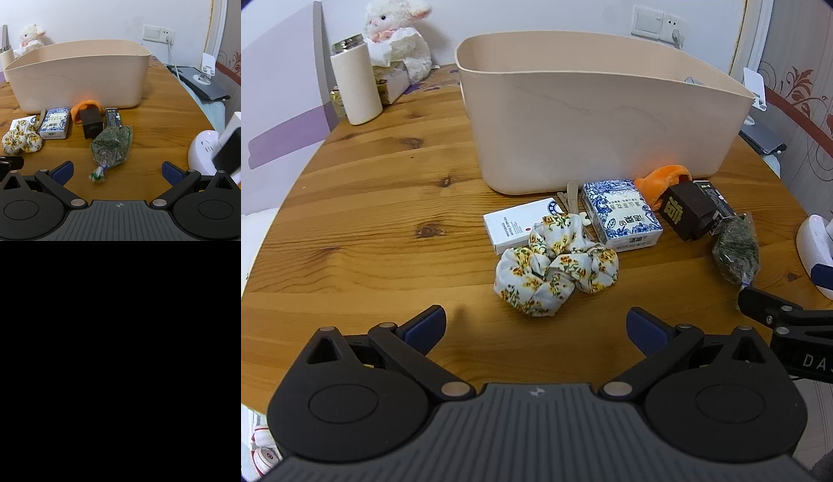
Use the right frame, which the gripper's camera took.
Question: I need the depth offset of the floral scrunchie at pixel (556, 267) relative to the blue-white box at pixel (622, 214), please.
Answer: -0.030 metres.

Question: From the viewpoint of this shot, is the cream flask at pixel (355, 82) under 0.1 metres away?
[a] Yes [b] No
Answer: b

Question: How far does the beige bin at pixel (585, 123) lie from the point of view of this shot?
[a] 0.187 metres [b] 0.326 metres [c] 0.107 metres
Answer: a

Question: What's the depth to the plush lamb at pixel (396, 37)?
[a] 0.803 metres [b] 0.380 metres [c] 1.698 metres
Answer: b

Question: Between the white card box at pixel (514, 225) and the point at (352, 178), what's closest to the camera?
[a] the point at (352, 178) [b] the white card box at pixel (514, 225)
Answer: b

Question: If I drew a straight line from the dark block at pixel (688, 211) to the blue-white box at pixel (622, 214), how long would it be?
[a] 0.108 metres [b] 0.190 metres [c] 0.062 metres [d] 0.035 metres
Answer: c

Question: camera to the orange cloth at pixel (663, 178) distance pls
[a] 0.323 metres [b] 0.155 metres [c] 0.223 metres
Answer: c

